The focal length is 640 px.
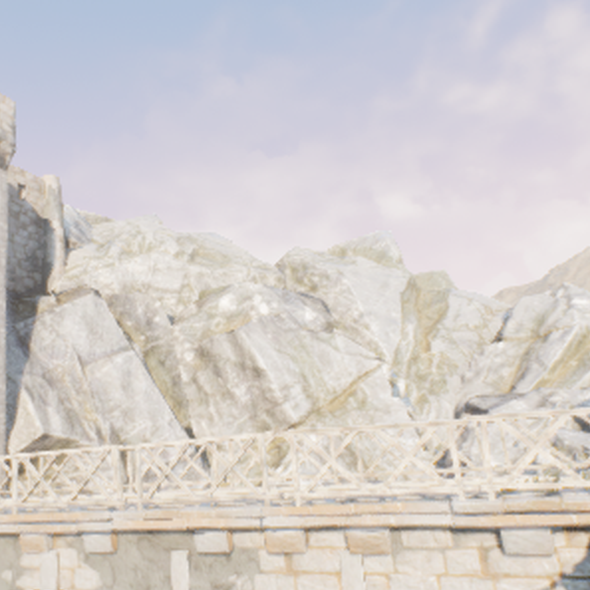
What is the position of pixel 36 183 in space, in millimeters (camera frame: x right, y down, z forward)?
(-12633, -5417, 29241)

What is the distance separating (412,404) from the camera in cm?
2953

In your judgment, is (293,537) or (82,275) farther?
(82,275)

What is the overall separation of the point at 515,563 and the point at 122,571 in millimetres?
6717

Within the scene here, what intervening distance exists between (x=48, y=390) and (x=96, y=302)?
528 cm

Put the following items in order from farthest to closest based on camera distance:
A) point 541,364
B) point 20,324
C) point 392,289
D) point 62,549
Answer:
1. point 392,289
2. point 541,364
3. point 20,324
4. point 62,549

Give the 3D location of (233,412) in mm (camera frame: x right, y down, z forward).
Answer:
(-2928, 5201, 28477)

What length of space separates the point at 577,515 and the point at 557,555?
0.71 meters

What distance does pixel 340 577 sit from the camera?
34.2 ft

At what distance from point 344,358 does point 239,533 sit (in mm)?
19569

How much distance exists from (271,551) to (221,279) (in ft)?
78.1

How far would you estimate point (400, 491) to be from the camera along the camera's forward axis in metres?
10.1

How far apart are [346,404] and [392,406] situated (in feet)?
6.55

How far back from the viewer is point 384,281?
35.1m

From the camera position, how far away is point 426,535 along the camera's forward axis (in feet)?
33.3

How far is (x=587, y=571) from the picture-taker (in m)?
9.44

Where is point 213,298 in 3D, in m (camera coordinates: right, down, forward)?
(-4.30, 0.17, 31.93)

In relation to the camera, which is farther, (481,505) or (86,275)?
(86,275)

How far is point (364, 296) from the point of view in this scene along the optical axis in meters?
33.3

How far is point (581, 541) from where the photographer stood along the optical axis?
9516 mm

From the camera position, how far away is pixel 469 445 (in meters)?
26.8

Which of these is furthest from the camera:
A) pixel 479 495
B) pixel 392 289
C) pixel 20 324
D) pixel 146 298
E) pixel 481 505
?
pixel 392 289

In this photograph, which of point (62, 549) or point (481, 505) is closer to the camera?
point (481, 505)
